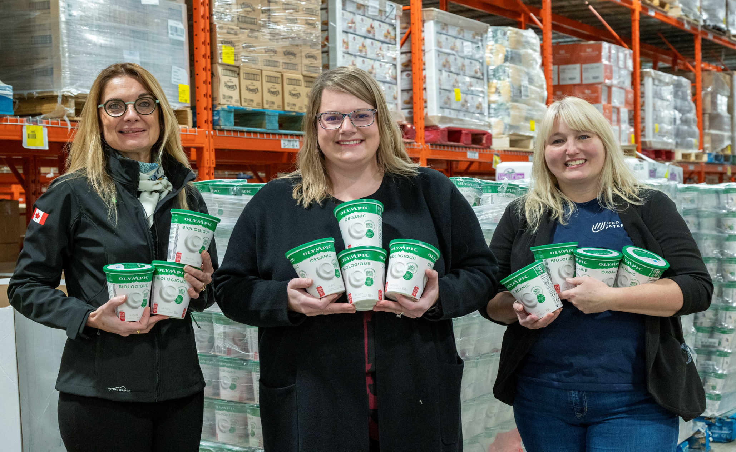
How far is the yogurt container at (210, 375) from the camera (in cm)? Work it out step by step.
Endpoints: (207, 354), (213, 397)
Real span ≈ 21.6 cm
Span in the image = √((213 - 207)² + (397 - 354)²) = 43 px
Focal length ≈ 680 px
Depth = focal length · real span / span in the image = 680 · 21.6 / 43 = 341.6 cm
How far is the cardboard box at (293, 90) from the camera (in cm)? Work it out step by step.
Endpoints: (293, 74), (294, 111)
Real span ≈ 28.4 cm
Span in the image = √((294 - 293)² + (111 - 74)²) = 37 px
Depth = focal length · real span / span in the image = 680 · 28.4 / 37 = 521.9 cm
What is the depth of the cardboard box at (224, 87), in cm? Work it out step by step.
Endpoints: (224, 64), (225, 104)
Real span ≈ 28.2 cm
Span in the image = √((225 - 224)² + (104 - 64)²) = 40 px
Depth = focal length · real span / span in the image = 680 · 28.2 / 40 = 479.4 cm
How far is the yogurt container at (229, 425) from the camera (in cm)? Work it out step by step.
Endpoints: (231, 402), (231, 443)
Real span ≈ 20.2 cm
Span in the image = 443 - 402 = 41 px
Depth = focal length · real span / span in the image = 680 · 20.2 / 41 = 335.0 cm
